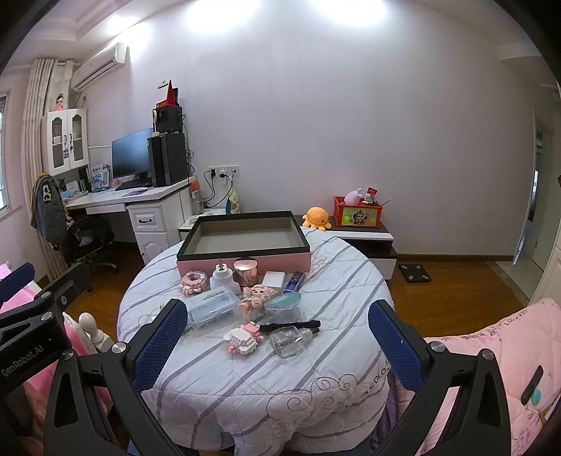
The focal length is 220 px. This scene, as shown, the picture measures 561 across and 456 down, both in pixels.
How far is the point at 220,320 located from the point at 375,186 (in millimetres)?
1591

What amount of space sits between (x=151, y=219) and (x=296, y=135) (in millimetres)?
1164

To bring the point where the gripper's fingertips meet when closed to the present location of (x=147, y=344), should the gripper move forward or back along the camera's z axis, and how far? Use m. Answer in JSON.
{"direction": "back", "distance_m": 0.062}

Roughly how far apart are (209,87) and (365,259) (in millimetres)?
1652

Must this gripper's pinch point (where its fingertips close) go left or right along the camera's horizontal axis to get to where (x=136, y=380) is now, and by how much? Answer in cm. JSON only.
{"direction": "left", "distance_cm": 5.2}

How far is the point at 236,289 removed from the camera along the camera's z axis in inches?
15.48

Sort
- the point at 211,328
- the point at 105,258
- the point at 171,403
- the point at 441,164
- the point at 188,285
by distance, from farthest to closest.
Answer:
1. the point at 105,258
2. the point at 441,164
3. the point at 188,285
4. the point at 211,328
5. the point at 171,403

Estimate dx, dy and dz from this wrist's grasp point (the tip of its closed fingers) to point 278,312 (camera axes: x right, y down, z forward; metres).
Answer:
(0.001, 0.071, 0.181)

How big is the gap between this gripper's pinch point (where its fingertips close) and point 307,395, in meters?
0.185

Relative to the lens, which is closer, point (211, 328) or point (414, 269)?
point (211, 328)

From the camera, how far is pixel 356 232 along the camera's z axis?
1393mm

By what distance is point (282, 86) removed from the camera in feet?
4.226

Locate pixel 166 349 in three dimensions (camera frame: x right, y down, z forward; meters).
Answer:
(-0.049, 0.049, 0.079)

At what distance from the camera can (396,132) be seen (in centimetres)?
133.4

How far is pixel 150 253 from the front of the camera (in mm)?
1363

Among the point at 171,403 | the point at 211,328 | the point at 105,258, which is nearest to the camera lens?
the point at 171,403

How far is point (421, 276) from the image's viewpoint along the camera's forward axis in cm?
151.2

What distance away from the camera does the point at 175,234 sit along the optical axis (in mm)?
1401

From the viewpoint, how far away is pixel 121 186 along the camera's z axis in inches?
61.80

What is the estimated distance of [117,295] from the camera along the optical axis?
4.445ft

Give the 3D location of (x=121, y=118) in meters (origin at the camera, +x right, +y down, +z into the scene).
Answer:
(-1.495, -1.176, 1.435)

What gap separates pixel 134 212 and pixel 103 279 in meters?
0.909

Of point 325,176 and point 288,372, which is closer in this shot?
point 288,372

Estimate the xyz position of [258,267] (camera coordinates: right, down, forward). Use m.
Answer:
(-0.037, 0.054, 0.441)

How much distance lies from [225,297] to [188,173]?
1516mm

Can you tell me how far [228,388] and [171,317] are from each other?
0.201 m

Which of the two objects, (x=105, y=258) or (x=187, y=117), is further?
(x=105, y=258)
